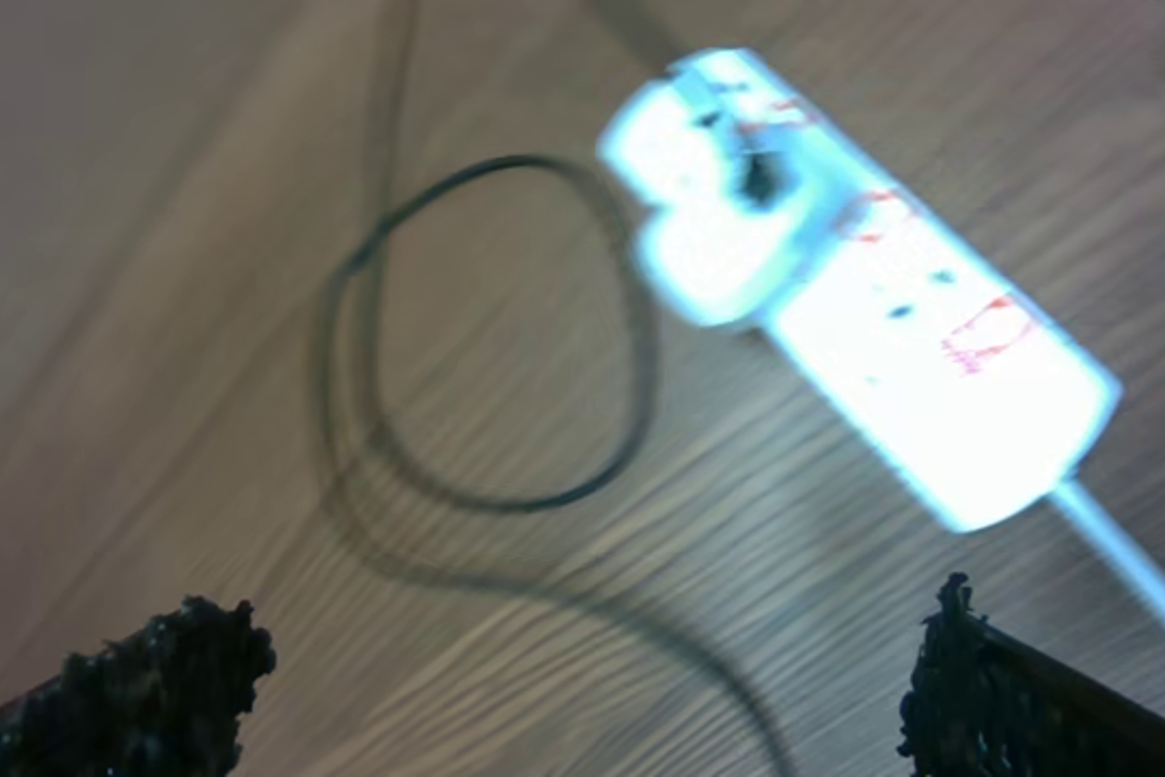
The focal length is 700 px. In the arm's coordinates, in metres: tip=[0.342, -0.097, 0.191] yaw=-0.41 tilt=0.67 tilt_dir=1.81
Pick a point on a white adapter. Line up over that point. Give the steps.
White adapter: at (790, 247)
Spot straight below the gripper: (813, 518)
Offset right in the picture: about 0.002 m
Offset up in the picture: about 0.094 m
Picture right, in the arm's axes = (cos(yaw), sin(yaw)) = (cos(-0.41), sin(-0.41)) = (0.917, -0.399)
Picture up, in the arm's axes = (-sin(yaw), cos(yaw)) = (0.399, 0.917)
Move = offset right * picture right + offset up * picture up = 0.002 * (0.917, -0.399) + 0.094 * (0.399, 0.917) = (0.039, 0.085) m
Goal = tip + move = (0.342, -0.097) + (0.039, 0.085) = (0.381, -0.012) m
Distance to move = sqrt(0.039^2 + 0.085^2) = 0.094 m
Lined up before moving (within 0.02 m)? 0.094 >= 0.02, so no
